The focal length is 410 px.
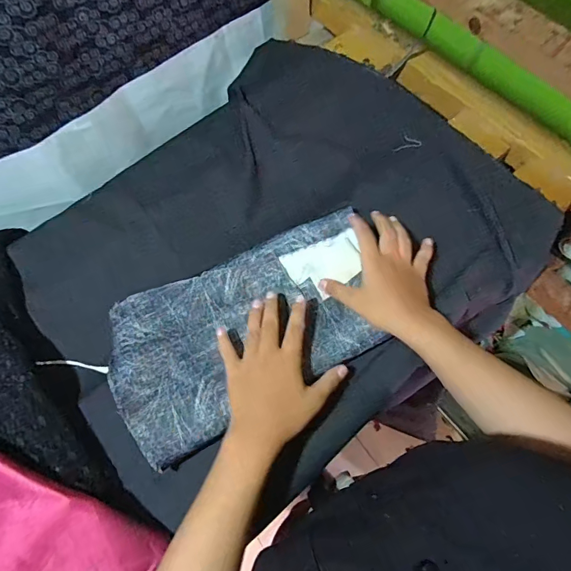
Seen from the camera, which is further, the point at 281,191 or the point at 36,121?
the point at 36,121

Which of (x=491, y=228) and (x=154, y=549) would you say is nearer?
(x=154, y=549)

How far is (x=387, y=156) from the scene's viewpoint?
1.824 ft

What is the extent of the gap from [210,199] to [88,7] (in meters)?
0.317

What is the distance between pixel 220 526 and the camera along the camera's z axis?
0.337m

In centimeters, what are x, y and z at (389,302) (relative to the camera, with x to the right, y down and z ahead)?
(10.9, 1.8, 42.4)

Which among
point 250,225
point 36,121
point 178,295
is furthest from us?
point 36,121

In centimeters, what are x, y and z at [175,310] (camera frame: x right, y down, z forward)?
(-13.1, 2.9, 48.1)

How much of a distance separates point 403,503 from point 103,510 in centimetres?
28.6

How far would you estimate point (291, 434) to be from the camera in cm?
37.9

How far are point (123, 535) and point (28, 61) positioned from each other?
610 mm

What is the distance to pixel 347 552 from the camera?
24.3 centimetres

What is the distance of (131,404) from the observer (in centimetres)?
41.4

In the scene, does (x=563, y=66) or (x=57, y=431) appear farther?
(x=57, y=431)

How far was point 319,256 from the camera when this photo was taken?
492 mm

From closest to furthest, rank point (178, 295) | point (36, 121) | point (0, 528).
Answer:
point (0, 528)
point (178, 295)
point (36, 121)

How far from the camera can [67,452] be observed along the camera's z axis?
40.3 centimetres

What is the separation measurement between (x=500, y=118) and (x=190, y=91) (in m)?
0.545

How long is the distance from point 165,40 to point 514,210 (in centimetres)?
60.2

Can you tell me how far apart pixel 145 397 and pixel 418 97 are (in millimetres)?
587

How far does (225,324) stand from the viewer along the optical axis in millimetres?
466

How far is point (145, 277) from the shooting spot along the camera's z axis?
531mm

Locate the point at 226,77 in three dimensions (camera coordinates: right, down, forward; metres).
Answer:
(-0.116, -0.410, 0.799)
